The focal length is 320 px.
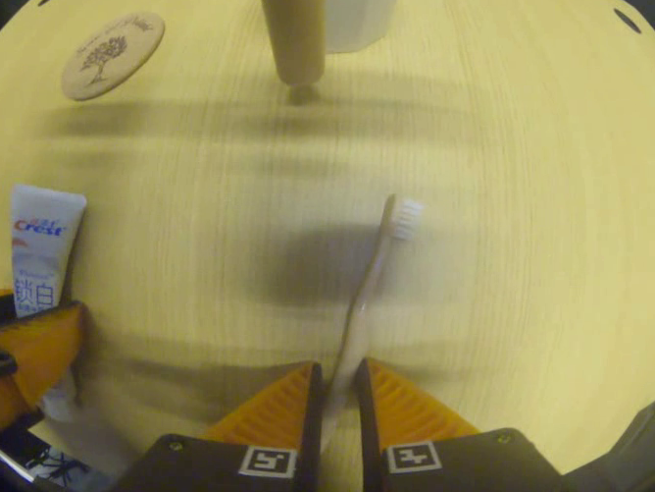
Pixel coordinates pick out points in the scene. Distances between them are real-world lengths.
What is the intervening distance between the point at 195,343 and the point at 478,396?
15.1 centimetres

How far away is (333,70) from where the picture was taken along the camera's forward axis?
145mm

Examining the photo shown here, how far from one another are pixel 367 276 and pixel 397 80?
0.12 meters

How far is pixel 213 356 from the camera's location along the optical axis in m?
0.14

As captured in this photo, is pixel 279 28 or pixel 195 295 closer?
pixel 279 28

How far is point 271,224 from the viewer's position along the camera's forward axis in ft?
0.47

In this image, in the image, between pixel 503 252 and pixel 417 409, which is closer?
pixel 417 409

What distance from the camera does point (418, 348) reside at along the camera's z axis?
0.14m

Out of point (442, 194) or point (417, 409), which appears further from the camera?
point (442, 194)

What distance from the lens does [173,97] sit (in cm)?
14.4

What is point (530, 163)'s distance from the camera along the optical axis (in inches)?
5.59

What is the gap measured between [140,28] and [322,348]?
26.1 centimetres

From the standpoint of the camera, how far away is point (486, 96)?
5.62 inches

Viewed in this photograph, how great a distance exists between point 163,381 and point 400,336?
128 millimetres

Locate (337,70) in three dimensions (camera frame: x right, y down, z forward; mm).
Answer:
(5, -106, 145)

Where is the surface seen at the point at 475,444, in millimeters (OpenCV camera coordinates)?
(41, 65, 65)

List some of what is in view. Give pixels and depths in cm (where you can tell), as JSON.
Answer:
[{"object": "toothbrush", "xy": [373, 286], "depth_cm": 14.1}, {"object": "toothpaste", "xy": [39, 251]}]

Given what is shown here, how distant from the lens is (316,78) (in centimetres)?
12.3
